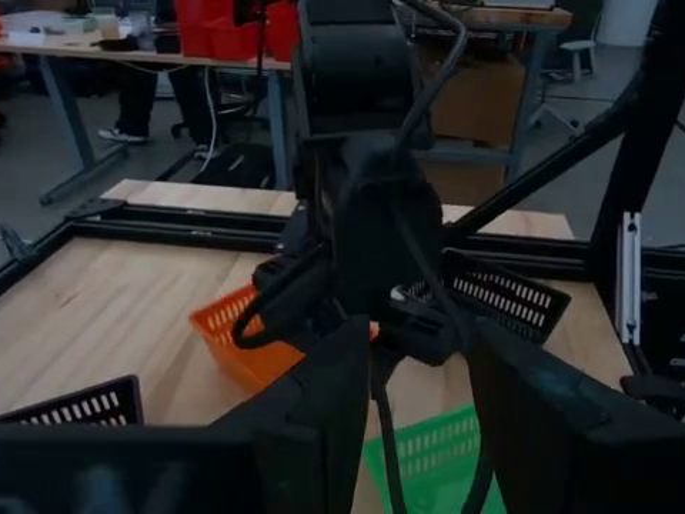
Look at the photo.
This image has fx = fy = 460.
Q1. Report the depth value at pixel column 602, row 60. Use cm. Digits only.
A1. 443

Q2. Tell me the distance between the camera and pixel column 0, row 42. Use cm. Digits only.
A2. 218

Q3. depth of pixel column 585, row 400
Use cm. Digits only.
A3. 6

Q4. Which of pixel column 551, row 60 and pixel column 84, row 23 is the camera farther from?
A4. pixel column 551, row 60

Q5. Is pixel column 503, row 233 set back farther from the camera than pixel column 87, row 197? (yes/no)
A5. no

Q6. distance from pixel column 87, row 197 to pixel column 585, row 400 in cm? Digits only.
A6. 294

